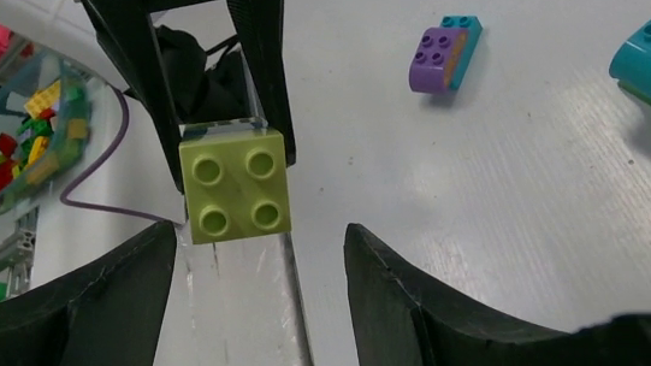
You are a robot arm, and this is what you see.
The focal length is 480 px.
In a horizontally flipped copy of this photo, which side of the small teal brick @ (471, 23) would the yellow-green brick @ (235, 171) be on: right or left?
right
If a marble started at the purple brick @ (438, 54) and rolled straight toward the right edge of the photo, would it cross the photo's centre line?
no
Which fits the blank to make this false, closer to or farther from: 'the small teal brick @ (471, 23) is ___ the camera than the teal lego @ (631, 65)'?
closer to
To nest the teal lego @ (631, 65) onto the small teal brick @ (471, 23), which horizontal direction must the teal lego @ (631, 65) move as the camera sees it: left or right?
left
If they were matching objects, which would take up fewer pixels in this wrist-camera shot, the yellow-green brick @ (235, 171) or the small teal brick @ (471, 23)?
the small teal brick
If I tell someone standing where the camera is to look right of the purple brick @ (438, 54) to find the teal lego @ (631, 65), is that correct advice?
yes
